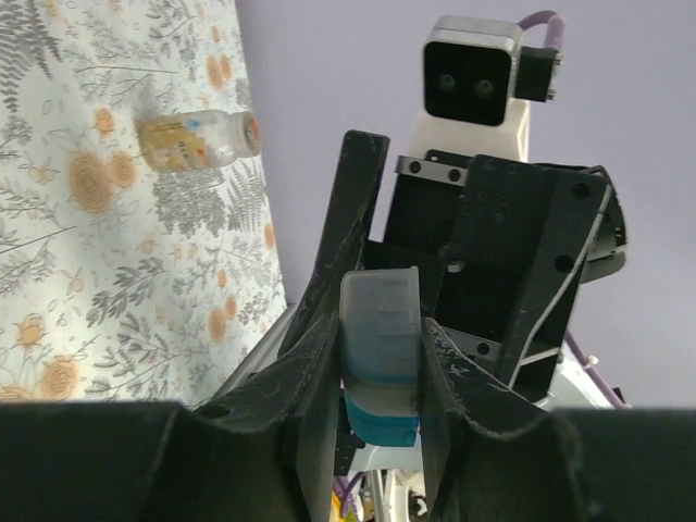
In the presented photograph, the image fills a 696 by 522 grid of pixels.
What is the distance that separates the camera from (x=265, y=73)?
72.0 cm

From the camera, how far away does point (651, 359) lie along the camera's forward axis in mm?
727

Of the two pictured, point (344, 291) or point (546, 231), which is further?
point (546, 231)

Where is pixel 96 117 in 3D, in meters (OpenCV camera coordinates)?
(-0.192, -0.110, 0.374)

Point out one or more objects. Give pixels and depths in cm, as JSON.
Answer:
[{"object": "amber bottle", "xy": [196, 139], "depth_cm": 41.6}, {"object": "small teal-and-grey box", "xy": [381, 326], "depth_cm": 12.7}]

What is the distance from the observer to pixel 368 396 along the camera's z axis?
0.412 feet

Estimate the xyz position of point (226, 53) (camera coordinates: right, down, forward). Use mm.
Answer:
(-156, -270, 622)

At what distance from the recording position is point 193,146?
0.417 metres

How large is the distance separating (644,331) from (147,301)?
0.723 meters

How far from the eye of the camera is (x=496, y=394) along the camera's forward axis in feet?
0.271

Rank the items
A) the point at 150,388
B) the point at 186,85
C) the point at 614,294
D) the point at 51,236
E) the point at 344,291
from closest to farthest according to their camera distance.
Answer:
the point at 344,291 → the point at 51,236 → the point at 150,388 → the point at 186,85 → the point at 614,294

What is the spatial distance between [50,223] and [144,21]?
23.5 cm

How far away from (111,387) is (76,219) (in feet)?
0.415

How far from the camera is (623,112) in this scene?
2.077 feet

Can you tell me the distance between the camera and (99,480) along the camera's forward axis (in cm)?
3.3

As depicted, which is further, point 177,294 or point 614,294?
point 614,294

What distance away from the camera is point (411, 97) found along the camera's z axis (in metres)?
0.701

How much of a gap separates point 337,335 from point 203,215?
0.438 m
